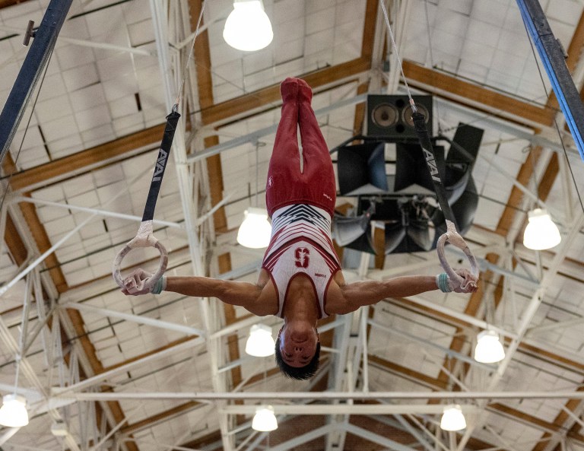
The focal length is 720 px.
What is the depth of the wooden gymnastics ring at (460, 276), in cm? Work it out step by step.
Opposite edges: (447, 220), (470, 292)
Real size ≈ 36.3 cm
Size in the image = √((470 − 447)² + (292 − 220)²) = 76 px
Depth = focal length × real size ÷ size in the image = 720 × 36.3 ÷ 76 = 343.9 cm
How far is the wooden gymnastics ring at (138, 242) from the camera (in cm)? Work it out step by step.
Opposite edges: (151, 220), (131, 292)
Real size ≈ 35.4 cm
Size in the image = √((151 − 131)² + (292 − 220)²) = 75 px
Depth = focal length × real size ÷ size in the image = 720 × 35.4 ÷ 75 = 339.8 cm
